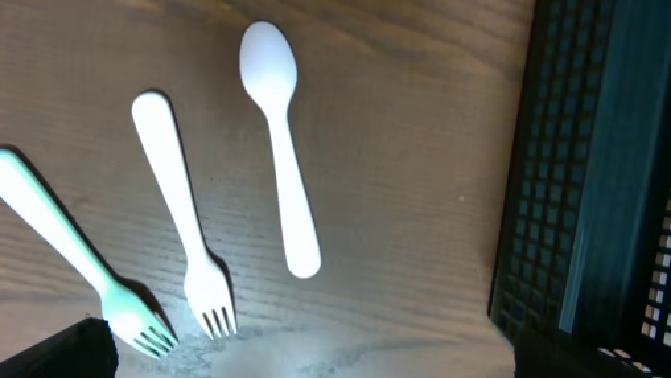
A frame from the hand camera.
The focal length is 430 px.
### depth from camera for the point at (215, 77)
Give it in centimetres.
25.8 cm.

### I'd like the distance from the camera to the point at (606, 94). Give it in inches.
8.7 in.

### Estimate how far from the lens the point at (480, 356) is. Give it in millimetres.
310 mm.

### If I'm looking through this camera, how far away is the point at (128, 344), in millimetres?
266 mm.

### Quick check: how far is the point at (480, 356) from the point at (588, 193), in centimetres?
14.8 cm.

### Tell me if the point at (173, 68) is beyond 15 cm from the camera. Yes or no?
Yes.

